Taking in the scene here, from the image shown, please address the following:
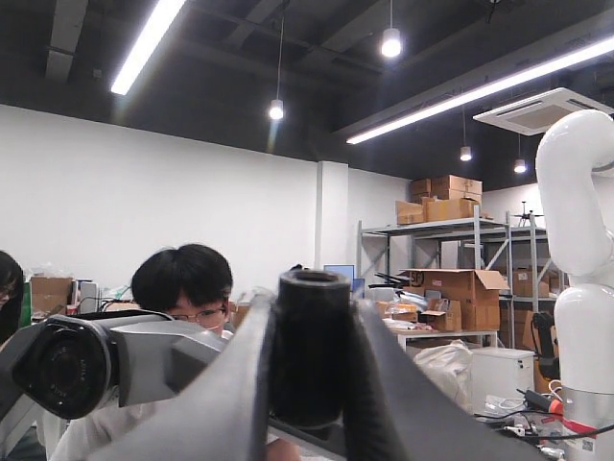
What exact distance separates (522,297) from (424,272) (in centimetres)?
101.7

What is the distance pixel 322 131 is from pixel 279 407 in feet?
16.101

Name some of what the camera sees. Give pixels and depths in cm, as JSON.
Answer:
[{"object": "black sleeve", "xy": [308, 356], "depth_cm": 11.1}]

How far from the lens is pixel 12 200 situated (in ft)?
10.829

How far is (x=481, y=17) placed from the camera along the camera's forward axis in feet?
11.286

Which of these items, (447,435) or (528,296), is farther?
(528,296)

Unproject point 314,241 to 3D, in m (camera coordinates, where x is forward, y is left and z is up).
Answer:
(4.563, -0.041, -0.327)

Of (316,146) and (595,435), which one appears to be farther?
(316,146)

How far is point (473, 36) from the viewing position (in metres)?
3.684

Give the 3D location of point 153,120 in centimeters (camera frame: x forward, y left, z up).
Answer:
(398.1, 132.2, 74.1)

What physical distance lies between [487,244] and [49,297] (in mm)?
3747

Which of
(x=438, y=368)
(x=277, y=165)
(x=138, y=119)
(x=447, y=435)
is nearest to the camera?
(x=447, y=435)

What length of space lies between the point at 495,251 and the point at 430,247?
93.9 cm

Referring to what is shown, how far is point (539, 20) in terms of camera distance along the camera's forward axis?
326.6 cm

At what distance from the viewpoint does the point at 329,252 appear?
4593 millimetres

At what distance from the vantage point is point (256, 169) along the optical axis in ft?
14.443

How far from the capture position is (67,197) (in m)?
3.487

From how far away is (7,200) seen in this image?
3281 millimetres
